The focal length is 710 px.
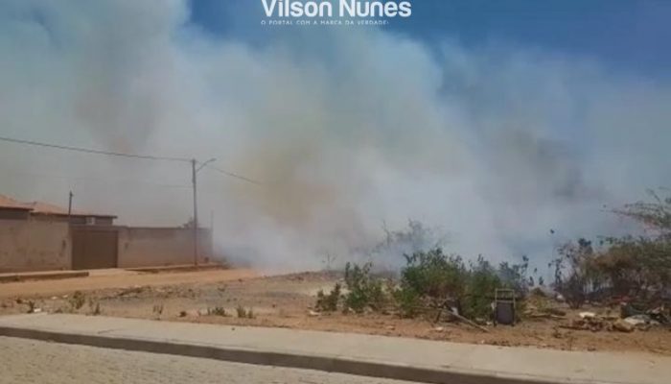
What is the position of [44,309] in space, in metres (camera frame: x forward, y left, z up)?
(14.33, 5.88, -2.37)

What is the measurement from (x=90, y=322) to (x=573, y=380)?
7991 millimetres

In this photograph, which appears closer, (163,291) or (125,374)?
(125,374)

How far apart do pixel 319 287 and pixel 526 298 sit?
10337mm

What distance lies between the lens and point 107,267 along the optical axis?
37750 millimetres

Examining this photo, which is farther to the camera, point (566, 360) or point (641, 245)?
point (641, 245)

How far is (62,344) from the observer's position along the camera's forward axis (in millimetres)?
10367

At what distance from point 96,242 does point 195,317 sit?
26.9 metres

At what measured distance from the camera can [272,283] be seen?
2591 centimetres

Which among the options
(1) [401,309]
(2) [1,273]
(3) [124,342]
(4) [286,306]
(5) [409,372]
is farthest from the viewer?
(2) [1,273]

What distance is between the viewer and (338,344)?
923 centimetres

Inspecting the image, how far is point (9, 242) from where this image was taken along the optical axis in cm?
3048

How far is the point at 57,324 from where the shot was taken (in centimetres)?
1162

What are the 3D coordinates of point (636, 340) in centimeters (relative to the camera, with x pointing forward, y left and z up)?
(969, -412, -203)

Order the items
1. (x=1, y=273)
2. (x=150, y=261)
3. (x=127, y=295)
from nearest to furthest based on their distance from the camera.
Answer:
(x=127, y=295), (x=1, y=273), (x=150, y=261)

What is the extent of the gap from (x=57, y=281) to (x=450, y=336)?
21503mm

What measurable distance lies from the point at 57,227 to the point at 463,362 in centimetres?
2945

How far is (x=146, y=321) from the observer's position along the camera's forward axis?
11.9 m

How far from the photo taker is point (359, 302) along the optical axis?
13.6m

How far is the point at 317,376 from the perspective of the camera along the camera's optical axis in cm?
787

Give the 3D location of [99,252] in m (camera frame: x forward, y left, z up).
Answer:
(37.59, 12.54, -3.18)

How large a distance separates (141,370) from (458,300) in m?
6.10

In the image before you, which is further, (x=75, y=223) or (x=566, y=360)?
(x=75, y=223)
